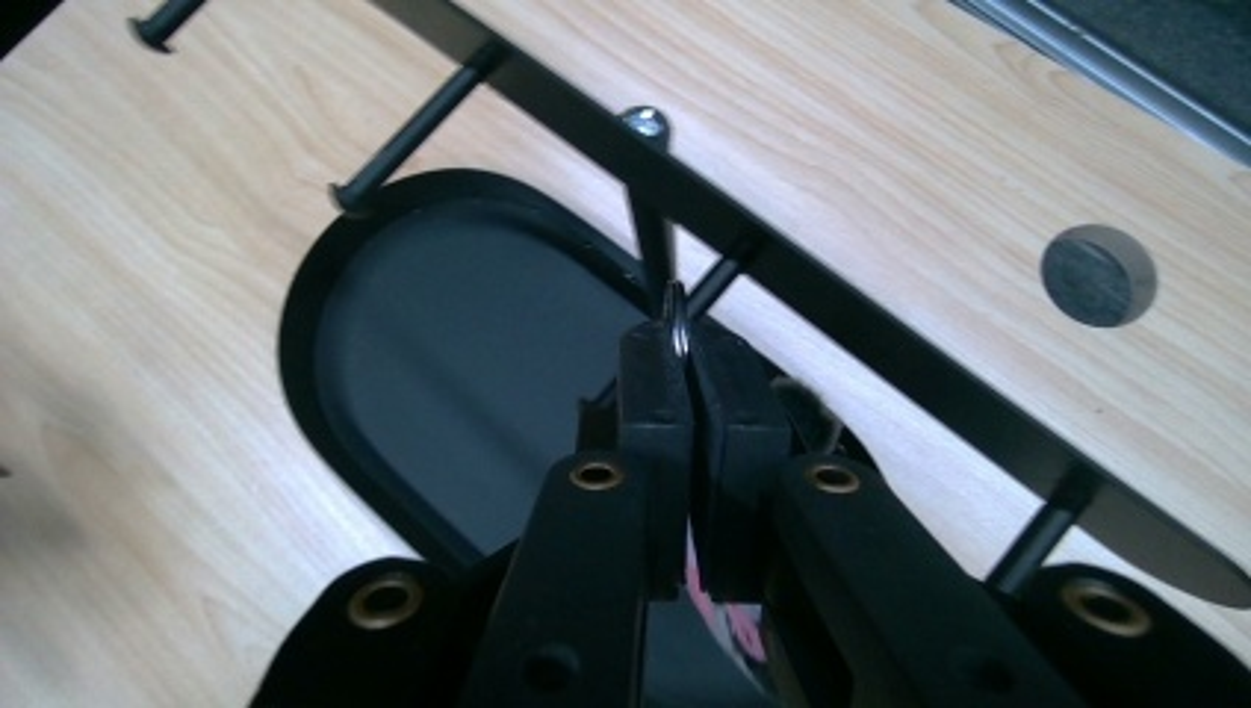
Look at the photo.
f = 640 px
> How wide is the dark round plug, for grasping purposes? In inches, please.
1.9 inches.
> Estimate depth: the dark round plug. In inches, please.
11.5 inches.
